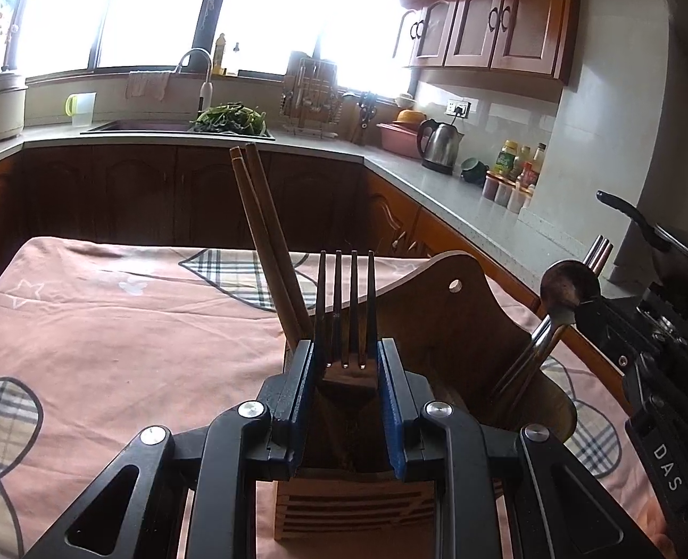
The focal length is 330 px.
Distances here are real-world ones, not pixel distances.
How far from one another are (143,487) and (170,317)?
1.002 ft

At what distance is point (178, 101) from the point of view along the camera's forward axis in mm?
1302

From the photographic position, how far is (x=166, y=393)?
0.236 meters

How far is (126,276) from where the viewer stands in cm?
35.0

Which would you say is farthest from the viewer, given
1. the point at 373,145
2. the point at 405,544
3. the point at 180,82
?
the point at 373,145

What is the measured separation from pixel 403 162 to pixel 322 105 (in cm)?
49.4

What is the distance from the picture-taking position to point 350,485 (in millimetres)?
114

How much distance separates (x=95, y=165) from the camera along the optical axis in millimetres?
902

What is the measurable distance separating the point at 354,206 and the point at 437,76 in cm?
102.7

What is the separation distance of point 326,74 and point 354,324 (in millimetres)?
1581

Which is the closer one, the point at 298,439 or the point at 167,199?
the point at 298,439

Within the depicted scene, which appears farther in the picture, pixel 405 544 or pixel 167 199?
pixel 167 199

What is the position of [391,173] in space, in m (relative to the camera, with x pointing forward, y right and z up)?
(1.040, 0.157, 0.349)

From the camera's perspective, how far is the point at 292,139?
1.265m

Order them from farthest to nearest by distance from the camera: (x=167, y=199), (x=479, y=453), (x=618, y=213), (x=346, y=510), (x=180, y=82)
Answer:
(x=180, y=82) → (x=167, y=199) → (x=618, y=213) → (x=346, y=510) → (x=479, y=453)

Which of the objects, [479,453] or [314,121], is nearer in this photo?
[479,453]

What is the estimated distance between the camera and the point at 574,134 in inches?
27.07

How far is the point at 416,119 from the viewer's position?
1548 mm

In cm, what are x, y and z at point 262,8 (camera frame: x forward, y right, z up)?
(133.7, -46.2, 151.3)

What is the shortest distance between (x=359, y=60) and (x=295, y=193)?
3.644 feet

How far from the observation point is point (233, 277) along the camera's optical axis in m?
0.411

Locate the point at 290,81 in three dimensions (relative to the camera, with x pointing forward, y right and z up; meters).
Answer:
(1.303, -0.246, 0.907)

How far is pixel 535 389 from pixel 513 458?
0.118 m
